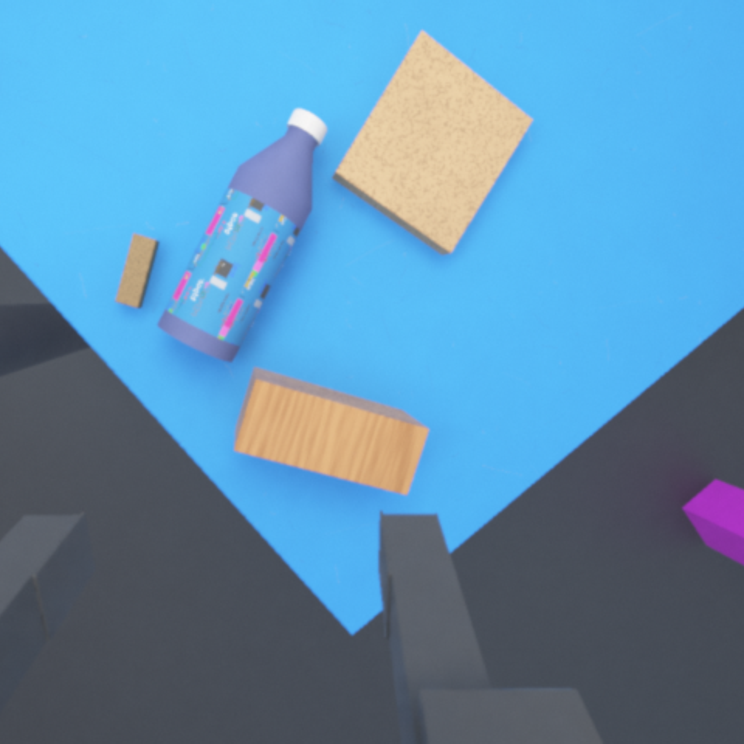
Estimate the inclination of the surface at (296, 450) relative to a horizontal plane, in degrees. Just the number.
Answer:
0
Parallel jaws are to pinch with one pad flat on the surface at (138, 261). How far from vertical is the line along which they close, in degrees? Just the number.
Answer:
0
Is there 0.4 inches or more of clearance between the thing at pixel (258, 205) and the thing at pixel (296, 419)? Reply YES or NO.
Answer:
YES.
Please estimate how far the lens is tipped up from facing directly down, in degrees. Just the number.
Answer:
16
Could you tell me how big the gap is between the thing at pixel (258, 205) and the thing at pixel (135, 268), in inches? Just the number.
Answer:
0.9
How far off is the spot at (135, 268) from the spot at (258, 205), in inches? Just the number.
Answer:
4.7
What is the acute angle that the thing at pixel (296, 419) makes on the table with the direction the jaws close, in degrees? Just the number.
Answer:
18
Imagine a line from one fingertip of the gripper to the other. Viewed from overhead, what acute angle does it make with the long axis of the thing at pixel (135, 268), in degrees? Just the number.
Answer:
73
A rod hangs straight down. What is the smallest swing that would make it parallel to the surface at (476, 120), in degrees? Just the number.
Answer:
90
